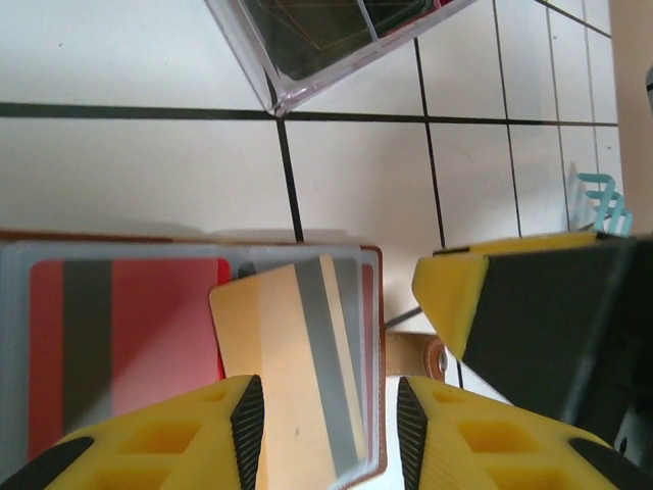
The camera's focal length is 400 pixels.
**Work out how far the tan-orange card is from the camera's viewpoint. A rough figure will do.**
144 mm

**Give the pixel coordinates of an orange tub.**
Not in this picture

